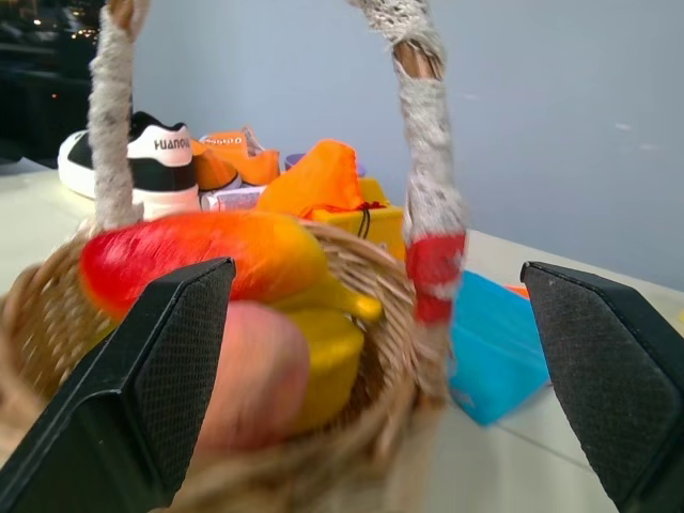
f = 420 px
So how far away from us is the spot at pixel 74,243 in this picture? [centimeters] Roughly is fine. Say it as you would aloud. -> twenty-two centimetres
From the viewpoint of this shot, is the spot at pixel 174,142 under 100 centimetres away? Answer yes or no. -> yes
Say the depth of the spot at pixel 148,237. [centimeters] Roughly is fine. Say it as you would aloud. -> nineteen centimetres
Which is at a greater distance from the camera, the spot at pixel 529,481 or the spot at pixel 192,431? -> the spot at pixel 529,481
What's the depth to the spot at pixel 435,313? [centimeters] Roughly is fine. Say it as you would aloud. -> fourteen centimetres
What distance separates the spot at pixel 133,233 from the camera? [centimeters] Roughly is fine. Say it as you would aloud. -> nineteen centimetres
